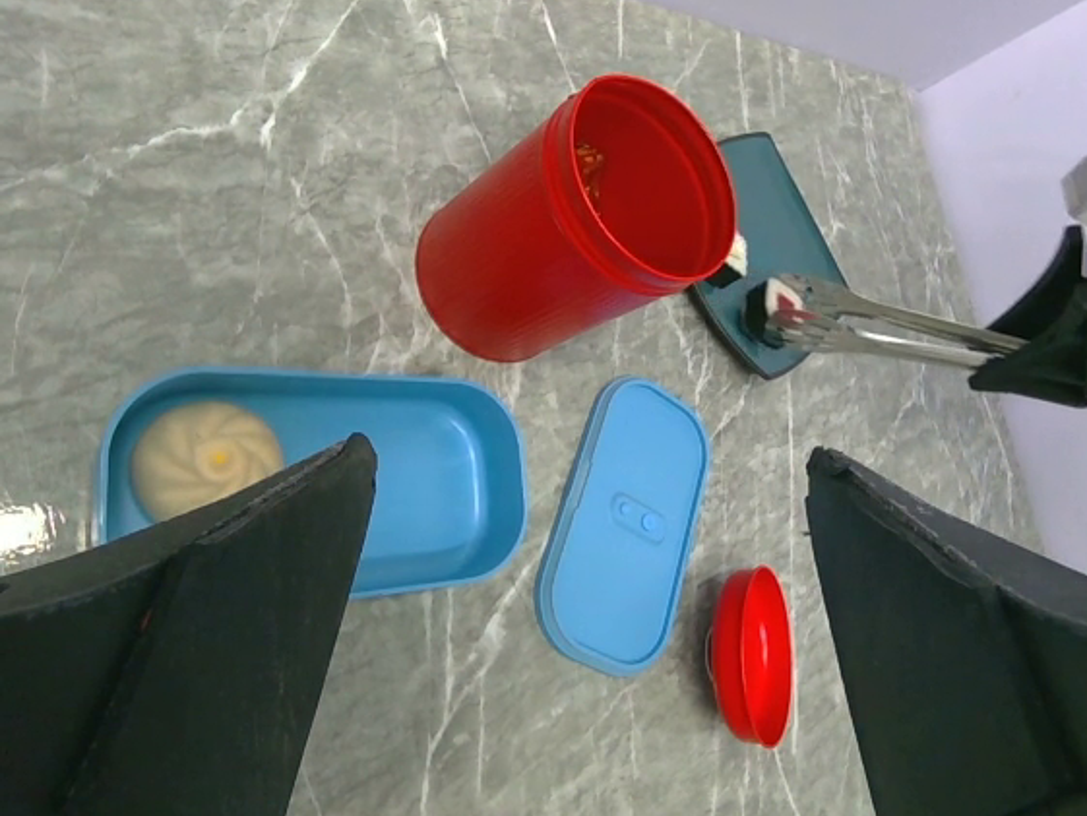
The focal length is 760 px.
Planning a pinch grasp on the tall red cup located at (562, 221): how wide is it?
0.096 meters.
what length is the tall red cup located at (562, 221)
0.182 meters.
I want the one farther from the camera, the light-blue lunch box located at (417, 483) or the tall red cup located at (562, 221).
The light-blue lunch box.
